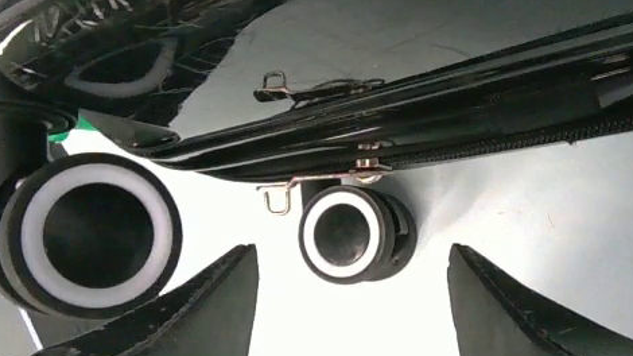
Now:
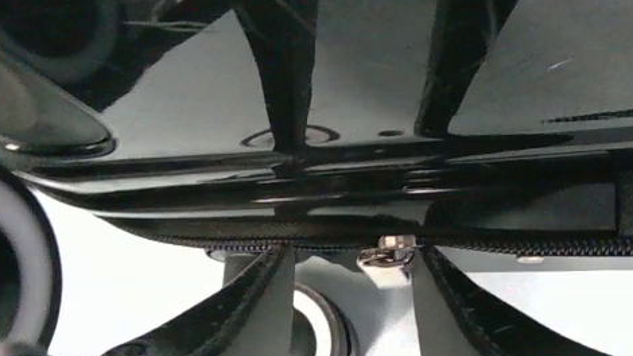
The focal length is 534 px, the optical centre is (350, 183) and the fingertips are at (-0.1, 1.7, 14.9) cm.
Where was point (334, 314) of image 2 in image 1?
[379, 205]
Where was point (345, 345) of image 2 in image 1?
[392, 227]
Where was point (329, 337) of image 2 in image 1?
[377, 223]
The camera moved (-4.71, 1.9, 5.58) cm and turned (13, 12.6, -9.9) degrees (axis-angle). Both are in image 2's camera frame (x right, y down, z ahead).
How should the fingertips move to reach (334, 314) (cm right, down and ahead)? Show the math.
Match in image 1: (379, 205)
Lens distortion: small
Corrected for the turn = (379, 205) rotated by (-13, -12.6, 9.9) degrees = (244, 325)
Disparity in x = 244 - 334 = -90 px
Pixels from centre = 244 - 350 = -106 px
Depth = (focal length · move right - pixels from centre · move ahead) / disparity = (534 · (-4.71) - (-106) · 5.58) / (-90) = (-2515.14 - (-591.48)) / (-90) = -1923.66 / (-90) = 21.4 cm
Right of the camera = (x - centre x) · depth / focal length = (334 - 350) · 21.4 / 534 = -0.6 cm
Down from the camera = (y - centre y) · depth / focal length = (314 - 183) · 21.4 / 534 = 5.2 cm
From the fingertips = (right, down, depth) - fingertips = (-0.6, 5.2, 21.4) - (-0.1, 1.7, 14.9) = (-0.5, 3.5, 6.5) cm
Between the fingers? no
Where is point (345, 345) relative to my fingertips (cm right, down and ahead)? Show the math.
Match in image 1: (392, 227)
Lens distortion: small
Corrected for the turn = (392, 227) rotated by (-13, -12.6, 9.9) degrees = (254, 351)
Disparity in x = 254 - 345 = -91 px
Pixels from centre = 254 - 350 = -96 px
Depth = (focal length · move right - pixels from centre · move ahead) / disparity = (534 · (-4.71) - (-96) · 5.58) / (-91) = (-2515.14 - (-535.68)) / (-91) = -1979.46 / (-91) = 21.8 cm
Right of the camera = (x - centre x) · depth / focal length = (345 - 350) · 21.8 / 534 = -0.2 cm
Down from the camera = (y - centre y) · depth / focal length = (345 - 183) · 21.8 / 534 = 6.6 cm
From the fingertips = (right, down, depth) - fingertips = (-0.2, 6.6, 21.8) - (-0.1, 1.7, 14.9) = (-0.1, 4.9, 6.9) cm
Between the fingers? no
